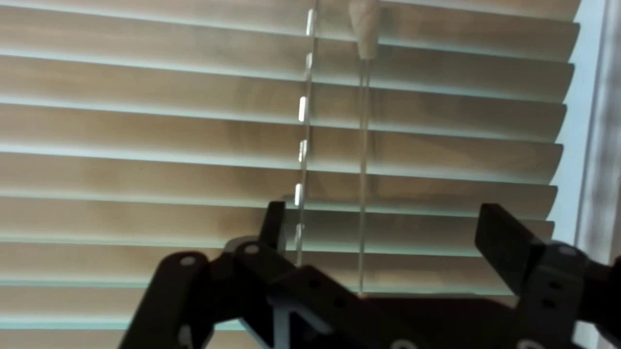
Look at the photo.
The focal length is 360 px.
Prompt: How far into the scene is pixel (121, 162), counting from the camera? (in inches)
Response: 5.9 inches.

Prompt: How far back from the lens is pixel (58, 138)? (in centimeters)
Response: 14.6 centimeters.

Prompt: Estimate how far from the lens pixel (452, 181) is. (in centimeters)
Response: 16.7 centimeters.

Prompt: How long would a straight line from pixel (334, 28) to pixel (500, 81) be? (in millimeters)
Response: 82 millimeters.

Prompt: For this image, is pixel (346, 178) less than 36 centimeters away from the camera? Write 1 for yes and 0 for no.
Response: 1

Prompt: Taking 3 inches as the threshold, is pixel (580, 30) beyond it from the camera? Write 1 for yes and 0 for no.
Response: 1

